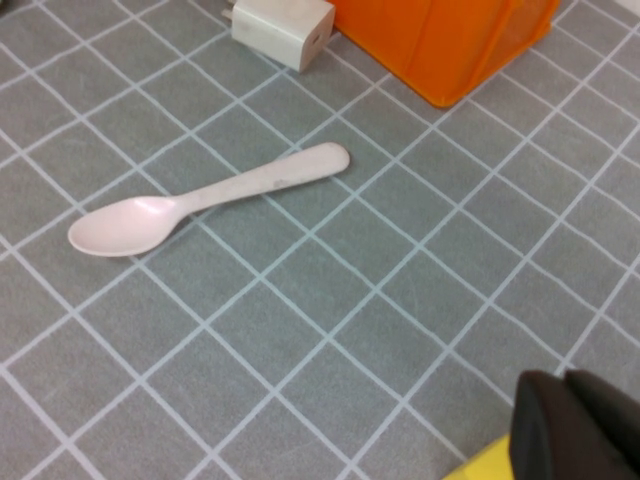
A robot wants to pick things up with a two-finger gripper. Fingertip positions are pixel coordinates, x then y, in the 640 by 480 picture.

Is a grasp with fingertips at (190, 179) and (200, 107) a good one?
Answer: No

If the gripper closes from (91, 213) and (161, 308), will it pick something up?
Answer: No

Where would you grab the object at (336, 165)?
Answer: [[208, 174], [235, 225]]

